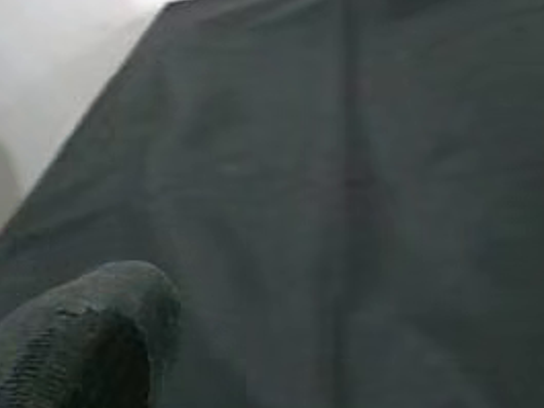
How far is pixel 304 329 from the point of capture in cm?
31.3

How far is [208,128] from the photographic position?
1.613 feet

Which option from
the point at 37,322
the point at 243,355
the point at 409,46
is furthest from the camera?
the point at 409,46

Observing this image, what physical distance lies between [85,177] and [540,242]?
0.254m

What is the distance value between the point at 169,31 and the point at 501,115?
335 millimetres

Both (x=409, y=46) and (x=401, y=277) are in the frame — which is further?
(x=409, y=46)

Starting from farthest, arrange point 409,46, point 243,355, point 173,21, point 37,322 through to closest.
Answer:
point 173,21 → point 409,46 → point 243,355 → point 37,322

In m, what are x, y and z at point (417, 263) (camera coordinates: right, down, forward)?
(0.059, 0.025, 0.334)

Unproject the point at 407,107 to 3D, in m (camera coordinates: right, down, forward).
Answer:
(0.076, -0.054, 0.464)

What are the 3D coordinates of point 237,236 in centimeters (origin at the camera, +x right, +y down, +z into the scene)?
(-1.5, 1.5, 38.1)

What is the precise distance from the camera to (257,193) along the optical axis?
41.1 cm

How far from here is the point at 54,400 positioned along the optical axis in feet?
0.237

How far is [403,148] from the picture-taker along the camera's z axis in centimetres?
42.1

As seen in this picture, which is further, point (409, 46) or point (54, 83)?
point (54, 83)

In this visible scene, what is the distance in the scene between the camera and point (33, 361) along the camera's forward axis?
7.5cm

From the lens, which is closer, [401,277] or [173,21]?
[401,277]

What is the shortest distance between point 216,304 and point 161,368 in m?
0.244

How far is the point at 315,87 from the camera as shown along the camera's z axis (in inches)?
20.34

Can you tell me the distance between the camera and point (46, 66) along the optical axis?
83.5 cm

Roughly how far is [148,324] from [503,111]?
0.374m

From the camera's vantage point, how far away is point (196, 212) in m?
0.410

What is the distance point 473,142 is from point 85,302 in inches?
13.79

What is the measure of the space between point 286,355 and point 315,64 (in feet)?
0.941
